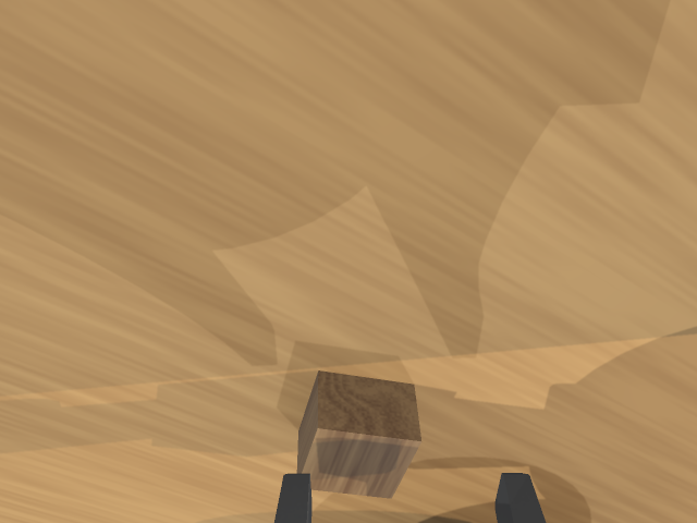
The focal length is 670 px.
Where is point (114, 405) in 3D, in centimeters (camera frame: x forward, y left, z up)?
(15.0, 5.2, -3.2)

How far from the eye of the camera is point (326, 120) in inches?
4.20

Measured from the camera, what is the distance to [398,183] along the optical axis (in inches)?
4.51

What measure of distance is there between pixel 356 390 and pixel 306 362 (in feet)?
0.040

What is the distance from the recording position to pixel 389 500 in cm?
17.9

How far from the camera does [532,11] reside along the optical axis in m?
0.096

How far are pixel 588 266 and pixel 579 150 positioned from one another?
0.087 ft

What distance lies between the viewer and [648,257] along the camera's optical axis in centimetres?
12.7

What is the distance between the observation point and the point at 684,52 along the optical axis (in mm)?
101

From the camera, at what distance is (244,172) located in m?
0.112

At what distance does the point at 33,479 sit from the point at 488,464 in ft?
0.376

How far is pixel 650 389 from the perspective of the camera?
15.2cm

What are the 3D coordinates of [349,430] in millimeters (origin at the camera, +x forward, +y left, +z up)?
(134, 0, -34)

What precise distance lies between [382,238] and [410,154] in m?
0.018

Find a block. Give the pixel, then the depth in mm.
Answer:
(358, 435), 135 mm
